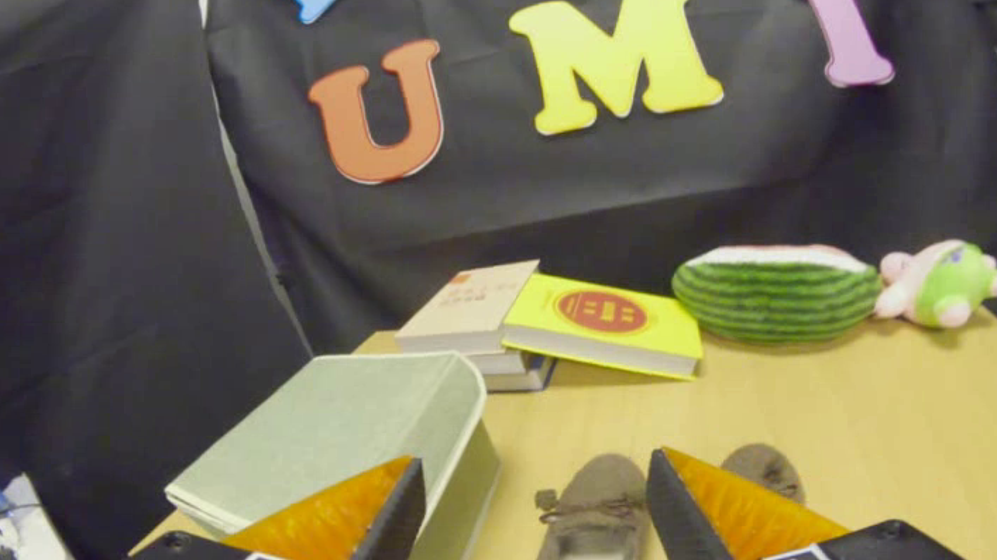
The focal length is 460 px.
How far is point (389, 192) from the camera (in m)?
0.953
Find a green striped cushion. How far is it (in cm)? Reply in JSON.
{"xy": [763, 292], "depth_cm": 53.5}
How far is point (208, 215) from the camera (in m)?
0.922
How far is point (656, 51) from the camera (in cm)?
73.4
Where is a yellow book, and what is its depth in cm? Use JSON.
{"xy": [576, 320], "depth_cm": 59.8}
